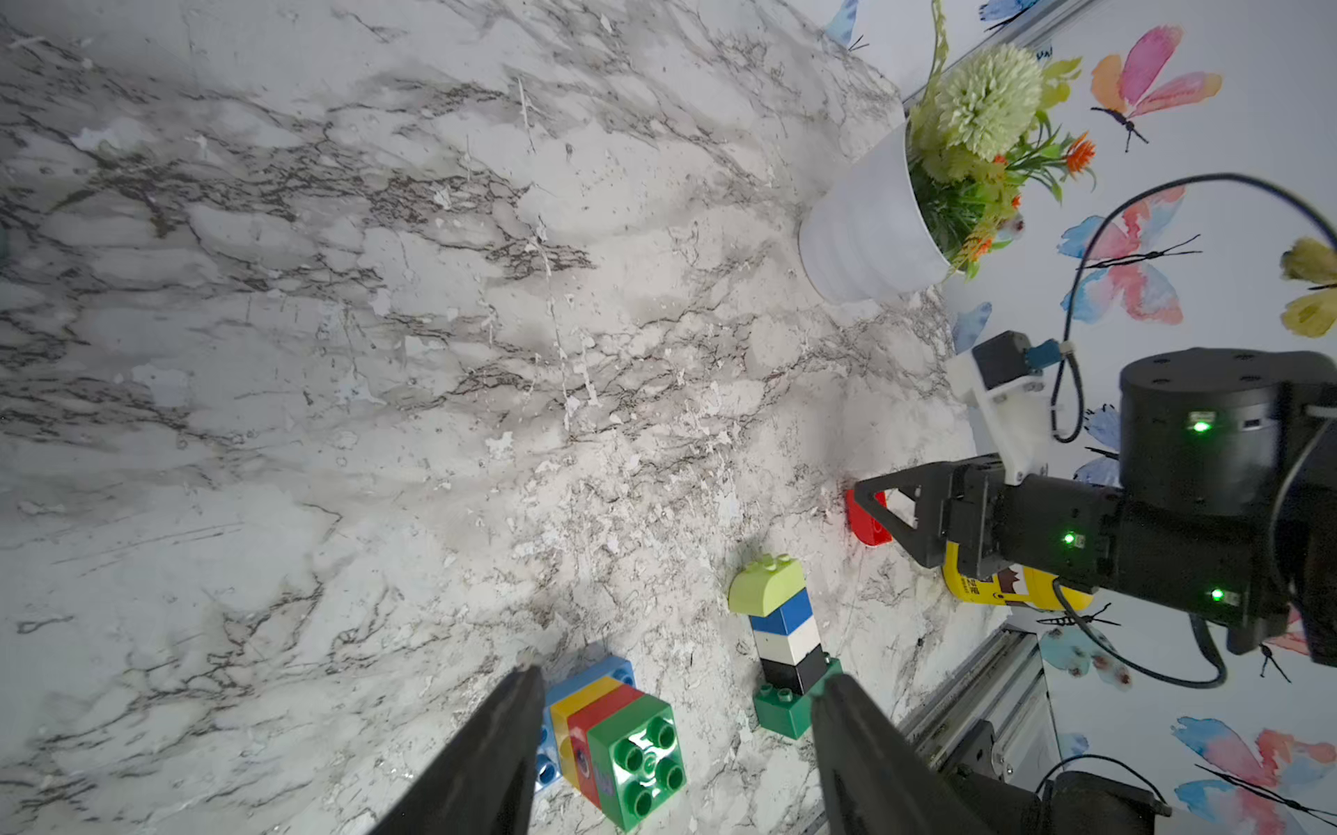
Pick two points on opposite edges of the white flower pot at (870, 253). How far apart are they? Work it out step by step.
Real size ~ 10.9 cm
Edges: (799, 241), (916, 204)
Apparent size = sqrt((916 - 799)**2 + (241 - 204)**2) = 123 px
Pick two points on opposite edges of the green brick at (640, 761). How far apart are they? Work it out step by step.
Real size ~ 3.5 cm
Edges: (594, 771), (680, 753)
Apparent size = sqrt((680 - 594)**2 + (771 - 753)**2) = 88 px
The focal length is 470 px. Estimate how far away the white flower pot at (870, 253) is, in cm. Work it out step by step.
Distance from the camera = focal length * real size / apparent size = 470 * 10.9 / 123 = 41.7 cm
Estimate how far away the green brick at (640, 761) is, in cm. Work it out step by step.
Distance from the camera = focal length * real size / apparent size = 470 * 3.5 / 88 = 18.7 cm
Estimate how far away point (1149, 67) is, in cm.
52.3
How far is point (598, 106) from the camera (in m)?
0.328
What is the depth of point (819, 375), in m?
0.439
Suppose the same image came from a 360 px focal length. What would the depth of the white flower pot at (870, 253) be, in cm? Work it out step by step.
Distance from the camera = focal length * real size / apparent size = 360 * 10.9 / 123 = 31.9 cm
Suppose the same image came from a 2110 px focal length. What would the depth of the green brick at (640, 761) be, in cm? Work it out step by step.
Distance from the camera = focal length * real size / apparent size = 2110 * 3.5 / 88 = 83.9 cm
